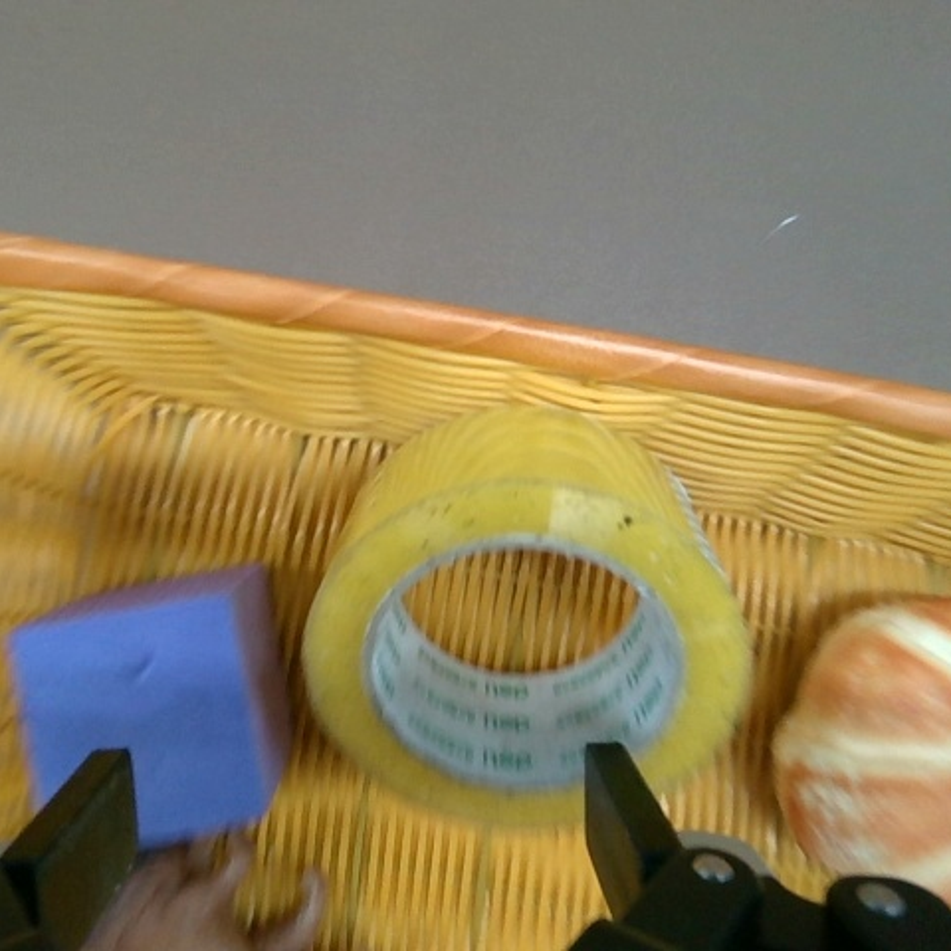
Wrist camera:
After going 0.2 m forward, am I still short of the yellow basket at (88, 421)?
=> No.
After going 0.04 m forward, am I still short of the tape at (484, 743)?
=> Yes.
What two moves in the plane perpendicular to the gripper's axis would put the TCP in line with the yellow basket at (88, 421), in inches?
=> Left 3.7 in, then up 2.7 in.
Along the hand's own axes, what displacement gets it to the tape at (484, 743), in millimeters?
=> Right 32 mm, then down 24 mm, then forward 57 mm.
